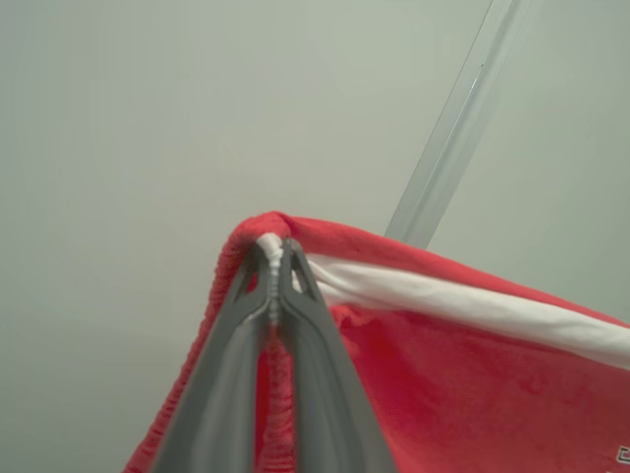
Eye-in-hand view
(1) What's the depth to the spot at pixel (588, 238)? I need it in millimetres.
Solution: It's 555 mm away.
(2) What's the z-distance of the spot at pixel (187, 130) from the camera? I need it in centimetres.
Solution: It's roughly 39.2 cm from the lens.
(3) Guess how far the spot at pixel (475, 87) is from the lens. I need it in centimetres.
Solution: 47.7 cm from the camera.
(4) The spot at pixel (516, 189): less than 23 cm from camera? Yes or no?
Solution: no
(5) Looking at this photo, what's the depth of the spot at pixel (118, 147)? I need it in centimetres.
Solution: Somewhere near 36.7 cm.
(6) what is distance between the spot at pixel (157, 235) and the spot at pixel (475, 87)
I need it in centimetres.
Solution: approx 45.4 cm
